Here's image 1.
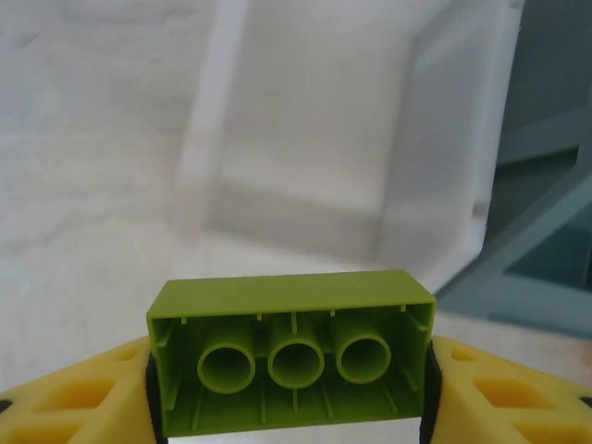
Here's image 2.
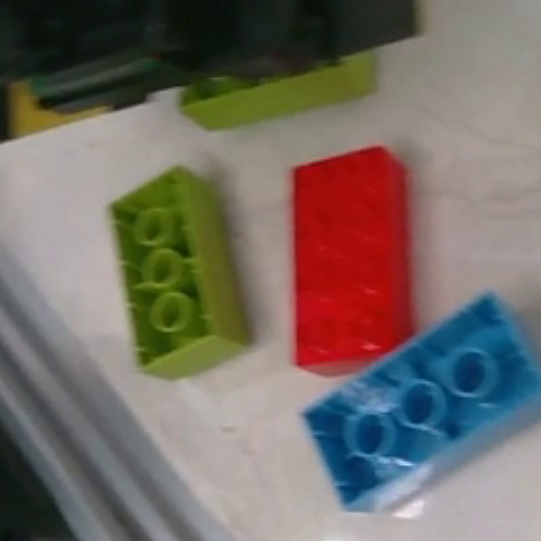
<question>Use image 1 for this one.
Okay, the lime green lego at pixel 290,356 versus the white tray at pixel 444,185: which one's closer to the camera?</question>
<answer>Between the white tray at pixel 444,185 and the lime green lego at pixel 290,356, the nearer to the camera turns out to be the lime green lego.</answer>
